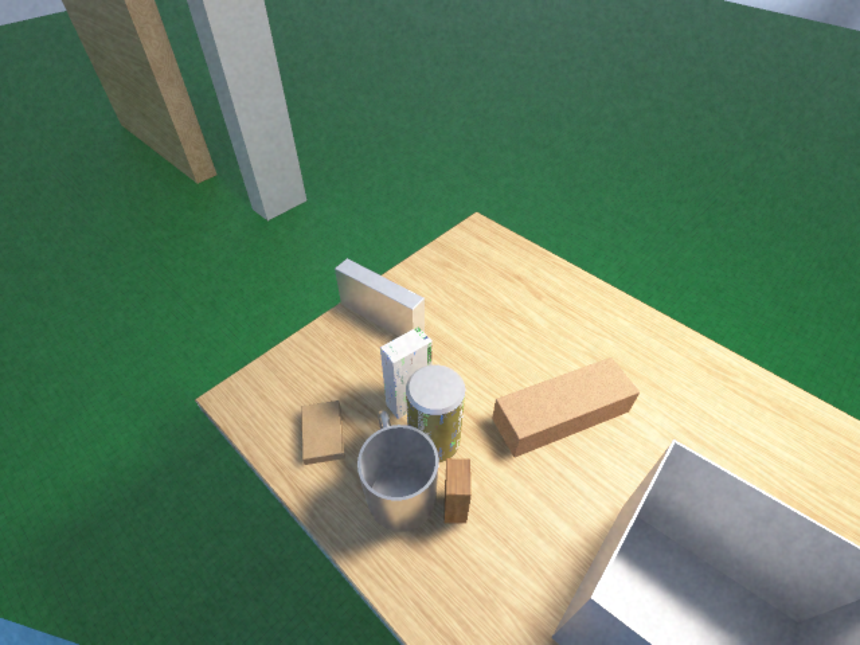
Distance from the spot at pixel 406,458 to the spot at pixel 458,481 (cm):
9.7 cm
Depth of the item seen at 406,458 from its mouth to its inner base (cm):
9.0 cm
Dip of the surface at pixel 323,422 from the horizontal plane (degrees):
0°
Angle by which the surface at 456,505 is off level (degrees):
90°
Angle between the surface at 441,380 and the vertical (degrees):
90°
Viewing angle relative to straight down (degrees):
42°
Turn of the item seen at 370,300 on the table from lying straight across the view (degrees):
35°
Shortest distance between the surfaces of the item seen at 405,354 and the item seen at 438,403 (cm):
2.0 cm
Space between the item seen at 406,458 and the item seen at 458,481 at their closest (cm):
0.9 cm
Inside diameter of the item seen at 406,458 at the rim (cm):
7.8 cm
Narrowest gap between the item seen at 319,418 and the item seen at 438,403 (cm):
8.2 cm
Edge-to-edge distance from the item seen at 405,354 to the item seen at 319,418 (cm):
6.1 cm
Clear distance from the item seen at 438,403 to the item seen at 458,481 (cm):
3.2 cm
